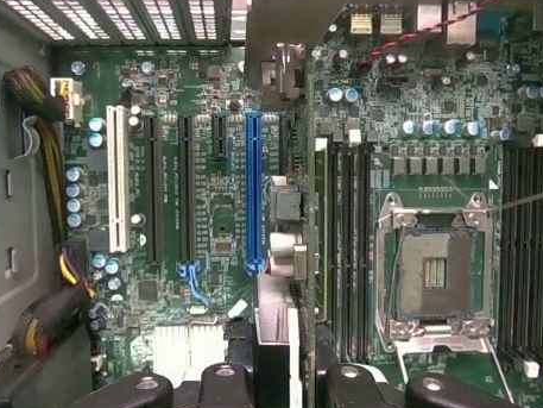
[request] Point to the empty processor socket, then give the depth in millimetres. Don't guess: give not visible if it isn't shown.
[reply] (x=436, y=267), 305 mm
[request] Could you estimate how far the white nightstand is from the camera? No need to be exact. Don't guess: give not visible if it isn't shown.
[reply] not visible
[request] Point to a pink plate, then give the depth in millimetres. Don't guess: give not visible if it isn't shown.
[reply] not visible
[request] Quick one: depth of the spot at (x=423, y=390)? No need to be exact.
[reply] 101 mm.
